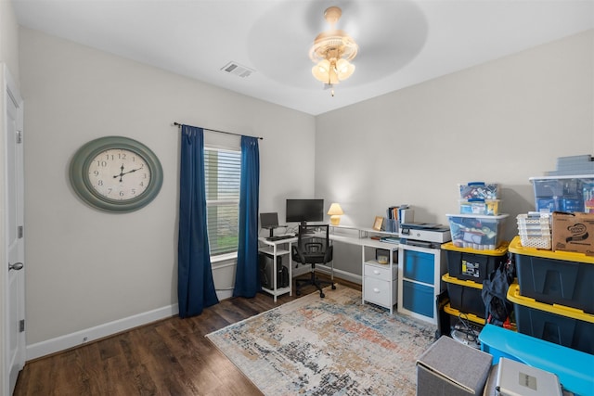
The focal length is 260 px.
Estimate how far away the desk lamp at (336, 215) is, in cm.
405.5
